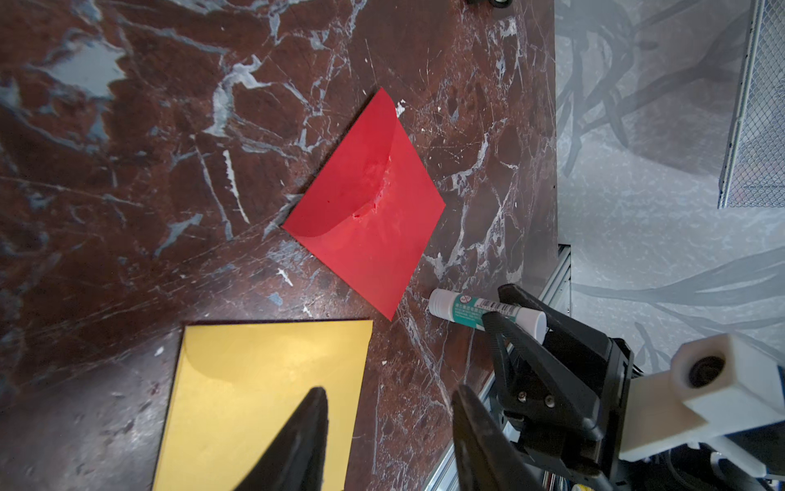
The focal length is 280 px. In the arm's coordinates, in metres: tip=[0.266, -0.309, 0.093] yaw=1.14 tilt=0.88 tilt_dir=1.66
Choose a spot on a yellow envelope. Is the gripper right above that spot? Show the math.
Yellow envelope: at (263, 382)
Where the gripper would land: (285, 336)
Error right in the image ~ -0.012 m
Error up in the image ~ -0.020 m
Image right, in the arm's axes = (cos(yaw), sin(yaw)) = (cos(1.14), sin(1.14)) = (0.418, 0.909)
Image up, in the arm's axes = (-sin(yaw), cos(yaw)) = (-0.909, 0.418)
Move = error right * image right + error up * image up = -0.012 * (0.418, 0.909) + (-0.020) * (-0.909, 0.418) = (0.013, -0.019) m
New position = tip + move = (0.266, -0.309) + (0.013, -0.019) = (0.279, -0.328) m
Distance to move = sqrt(0.013**2 + (-0.019)**2) = 0.023 m
Lined up (within 0.02 m)? 0.023 >= 0.02, so no
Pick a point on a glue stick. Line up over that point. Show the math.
Glue stick: at (461, 306)
Where the gripper would land: (285, 336)
Error right in the image ~ 0.134 m
Error up in the image ~ -0.007 m (as if seen from straight overhead; perspective puts the point's pixel above the landing spot)
Image right, in the arm's axes = (cos(yaw), sin(yaw)) = (cos(1.14), sin(1.14)) = (0.418, 0.909)
Image up, in the arm's axes = (-sin(yaw), cos(yaw)) = (-0.909, 0.418)
Move = error right * image right + error up * image up = 0.134 * (0.418, 0.909) + (-0.007) * (-0.909, 0.418) = (0.062, 0.119) m
New position = tip + move = (0.266, -0.309) + (0.062, 0.119) = (0.328, -0.190) m
Distance to move = sqrt(0.062**2 + 0.119**2) = 0.134 m
Lined up before moving (within 0.02 m)? 0.134 >= 0.02, so no
